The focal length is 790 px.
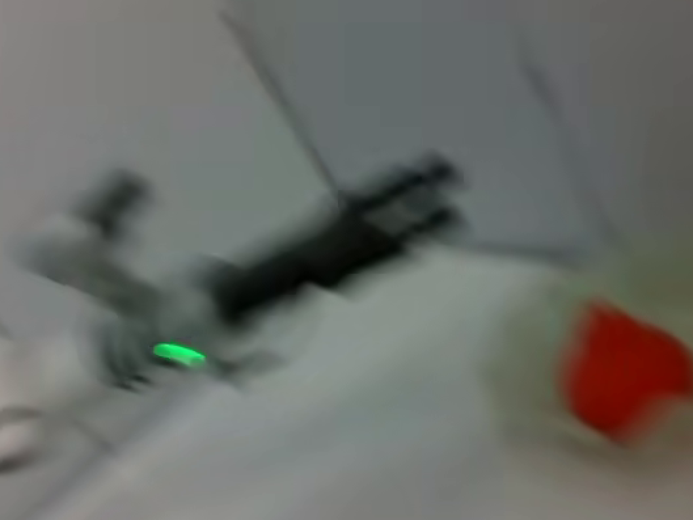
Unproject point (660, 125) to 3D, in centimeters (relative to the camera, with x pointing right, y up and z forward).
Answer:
(22.5, 9.7, 57.2)

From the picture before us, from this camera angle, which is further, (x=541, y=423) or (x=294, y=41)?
(x=294, y=41)

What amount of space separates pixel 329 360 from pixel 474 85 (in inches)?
14.71

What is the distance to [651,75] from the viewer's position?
1.805 ft

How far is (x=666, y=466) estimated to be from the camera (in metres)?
0.512

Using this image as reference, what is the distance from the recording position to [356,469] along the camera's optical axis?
2.302 feet

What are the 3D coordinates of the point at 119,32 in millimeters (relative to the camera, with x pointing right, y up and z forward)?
(-242, 244, 853)

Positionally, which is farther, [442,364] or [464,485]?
[442,364]

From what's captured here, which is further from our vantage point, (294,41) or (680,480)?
(294,41)

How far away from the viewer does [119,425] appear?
1.014m

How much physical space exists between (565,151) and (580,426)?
0.754 ft

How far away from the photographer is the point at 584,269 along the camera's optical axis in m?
0.762

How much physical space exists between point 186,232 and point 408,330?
279mm

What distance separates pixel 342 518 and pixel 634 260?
333mm

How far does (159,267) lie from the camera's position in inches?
35.61

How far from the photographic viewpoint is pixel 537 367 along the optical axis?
63.9 centimetres

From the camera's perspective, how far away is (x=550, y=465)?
573 mm

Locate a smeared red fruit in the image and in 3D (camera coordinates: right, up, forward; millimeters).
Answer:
[625, 368], at (189, -74, 541)
